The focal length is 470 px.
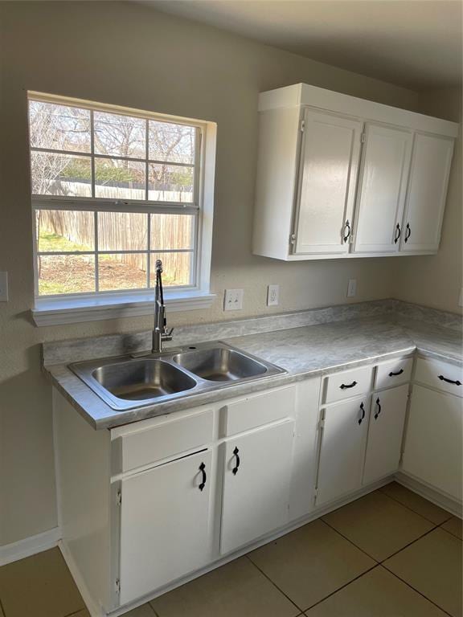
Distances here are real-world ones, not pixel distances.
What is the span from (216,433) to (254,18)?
177cm

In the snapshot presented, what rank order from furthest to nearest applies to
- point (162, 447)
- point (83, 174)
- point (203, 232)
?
1. point (203, 232)
2. point (83, 174)
3. point (162, 447)

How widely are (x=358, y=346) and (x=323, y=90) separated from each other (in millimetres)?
1314

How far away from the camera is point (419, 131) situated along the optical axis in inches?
106

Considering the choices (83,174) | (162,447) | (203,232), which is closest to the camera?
(162,447)

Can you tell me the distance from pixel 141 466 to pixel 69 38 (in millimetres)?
1659

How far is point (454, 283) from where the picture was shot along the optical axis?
120 inches

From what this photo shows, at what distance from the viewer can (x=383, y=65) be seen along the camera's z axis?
8.32 ft

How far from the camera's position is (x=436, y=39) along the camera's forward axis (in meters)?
2.12

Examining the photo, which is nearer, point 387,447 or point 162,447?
point 162,447

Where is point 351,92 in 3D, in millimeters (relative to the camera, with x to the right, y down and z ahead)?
(697, -1252, 2699)

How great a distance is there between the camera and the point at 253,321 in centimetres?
261

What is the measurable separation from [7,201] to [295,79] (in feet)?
5.23

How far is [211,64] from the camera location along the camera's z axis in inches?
85.9

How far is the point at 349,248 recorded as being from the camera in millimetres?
2572

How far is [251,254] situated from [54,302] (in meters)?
1.05

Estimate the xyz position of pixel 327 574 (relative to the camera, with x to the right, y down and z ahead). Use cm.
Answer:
(43, 121, 210)

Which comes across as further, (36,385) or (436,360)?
(436,360)

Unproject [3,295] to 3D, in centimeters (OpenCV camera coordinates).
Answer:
(-91, -5, 187)

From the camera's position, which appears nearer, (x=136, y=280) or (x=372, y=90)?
(x=136, y=280)

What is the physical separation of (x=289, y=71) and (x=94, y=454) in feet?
6.86

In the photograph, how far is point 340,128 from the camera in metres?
2.32

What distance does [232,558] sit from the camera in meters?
2.15
